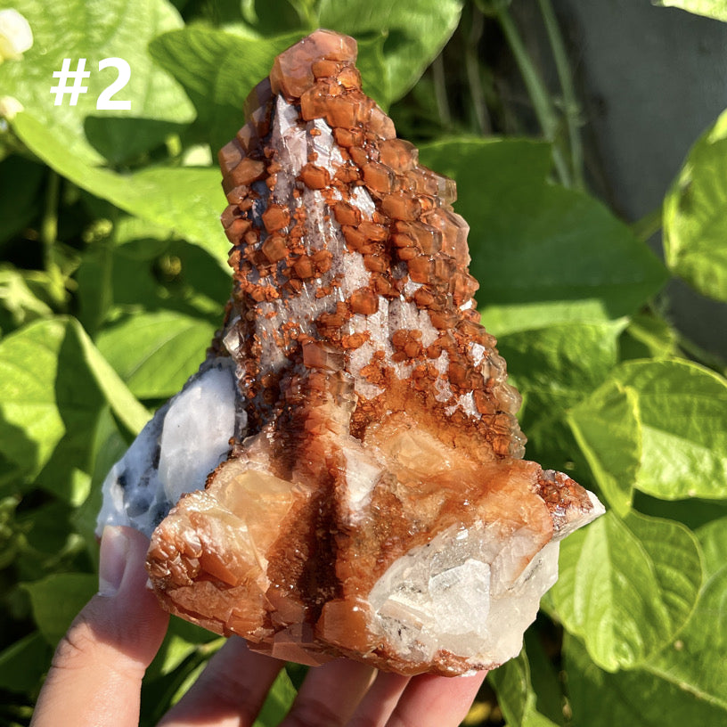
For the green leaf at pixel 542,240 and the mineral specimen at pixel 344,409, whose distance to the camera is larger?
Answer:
the green leaf
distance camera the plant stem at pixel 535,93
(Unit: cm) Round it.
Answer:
approx. 42 cm
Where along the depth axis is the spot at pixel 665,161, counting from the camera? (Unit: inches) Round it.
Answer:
approx. 16 in
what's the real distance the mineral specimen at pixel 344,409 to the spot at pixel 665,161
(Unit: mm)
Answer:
approx. 214 mm
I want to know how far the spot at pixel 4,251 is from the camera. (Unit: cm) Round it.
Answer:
approx. 43 cm
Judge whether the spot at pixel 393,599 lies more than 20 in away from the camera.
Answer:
nope
